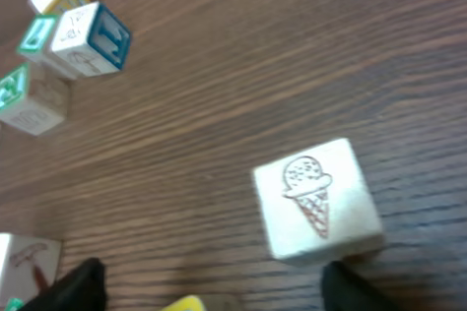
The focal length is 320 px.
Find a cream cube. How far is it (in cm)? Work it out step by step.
Position in the image: (321, 219)
Endpoints: (264, 225), (368, 190)
Size in the image = sqrt((368 - 264)**2 + (225 - 190)**2) = 110 px
Physical size ~ 3.0 cm
Distance = focal length * physical size / size in the image = 320 * 3.0 / 110 = 8.7 cm
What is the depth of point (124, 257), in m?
0.149
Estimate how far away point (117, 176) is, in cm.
17.0
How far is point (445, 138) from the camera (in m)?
0.108
